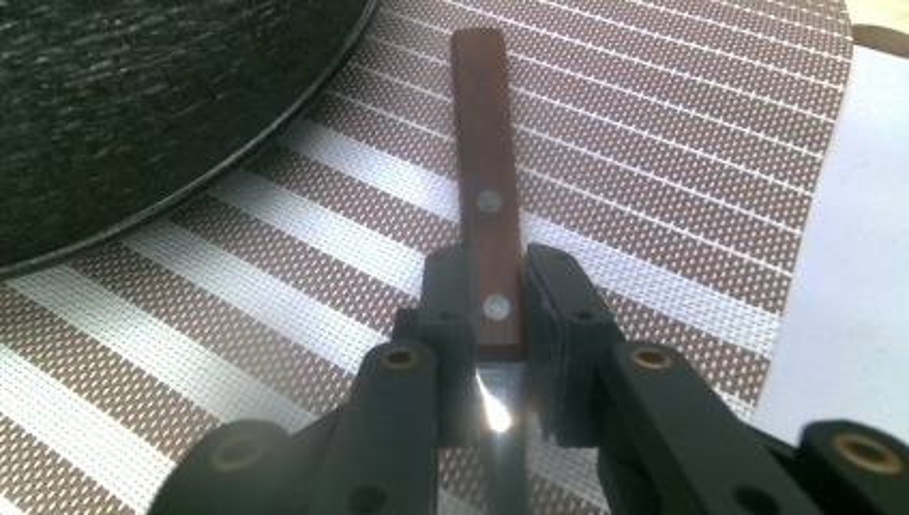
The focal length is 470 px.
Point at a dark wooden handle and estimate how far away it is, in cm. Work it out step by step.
Location: (489, 230)
Opposite edges: (462, 196), (515, 192)
Apparent size = √((515 − 462)² + (196 − 192)²) = 53 px
Physical size ≈ 1.1 cm
Distance = focal length × physical size ÷ apparent size = 470 × 1.1 ÷ 53 = 9.8 cm
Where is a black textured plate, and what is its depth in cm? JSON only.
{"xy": [153, 86], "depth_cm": 13.5}
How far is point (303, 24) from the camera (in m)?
0.134
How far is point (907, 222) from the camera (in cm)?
11.6
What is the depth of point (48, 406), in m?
0.106
